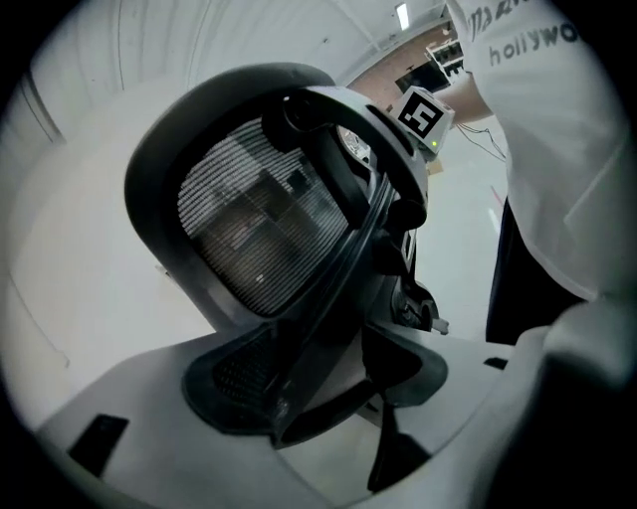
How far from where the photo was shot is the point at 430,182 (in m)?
1.74
